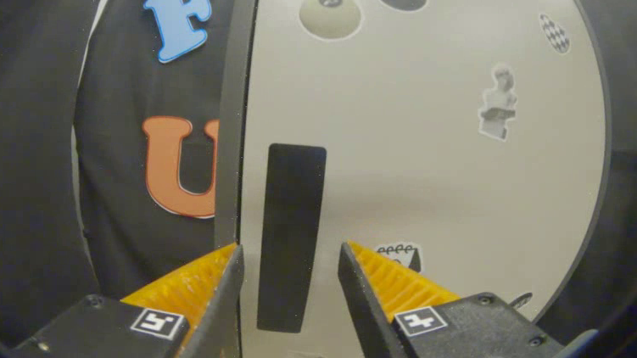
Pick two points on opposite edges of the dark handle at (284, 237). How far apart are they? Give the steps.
True span ≈ 3.3 cm
Edge pixels: (262, 235), (316, 240)
Span in the image = √((316 − 262)² + (240 − 235)²) = 54 px
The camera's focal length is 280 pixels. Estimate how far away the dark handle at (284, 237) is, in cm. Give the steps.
Distance from the camera = focal length × true span / span in the image = 280 × 3.3 / 54 = 17.1 cm
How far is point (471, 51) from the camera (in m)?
0.153
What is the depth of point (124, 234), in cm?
70.6
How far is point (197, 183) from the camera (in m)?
0.690
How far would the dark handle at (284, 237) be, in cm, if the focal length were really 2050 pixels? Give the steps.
Distance from the camera = focal length × true span / span in the image = 2050 × 3.3 / 54 = 125.3 cm
